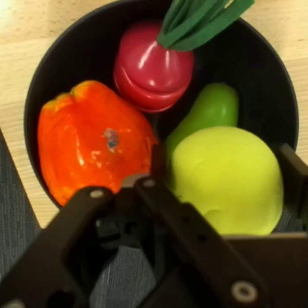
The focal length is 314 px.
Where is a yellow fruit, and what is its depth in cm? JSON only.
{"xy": [226, 184], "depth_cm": 13.6}
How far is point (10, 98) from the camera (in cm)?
26.0
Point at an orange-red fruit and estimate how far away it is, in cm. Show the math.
Position in the image: (92, 141)
Opposite edges: (41, 170), (140, 113)
Span in pixels = sqrt((140 - 41)^2 + (170 - 113)^2) = 114 px
True span ≈ 7.0 cm
Depth = focal length * true span / span in pixels = 314 * 7.0 / 114 = 19.3 cm
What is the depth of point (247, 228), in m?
0.136
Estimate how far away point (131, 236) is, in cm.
11.9
